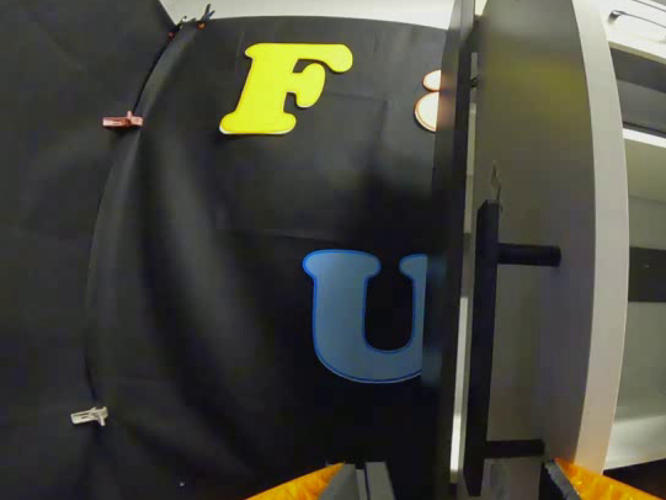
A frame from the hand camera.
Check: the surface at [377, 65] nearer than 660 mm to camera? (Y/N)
N
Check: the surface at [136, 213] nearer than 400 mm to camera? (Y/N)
N
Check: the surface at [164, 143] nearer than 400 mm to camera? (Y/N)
N
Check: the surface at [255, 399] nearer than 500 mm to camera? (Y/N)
N
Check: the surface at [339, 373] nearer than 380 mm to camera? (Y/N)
N
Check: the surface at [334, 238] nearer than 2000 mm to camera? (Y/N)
Y
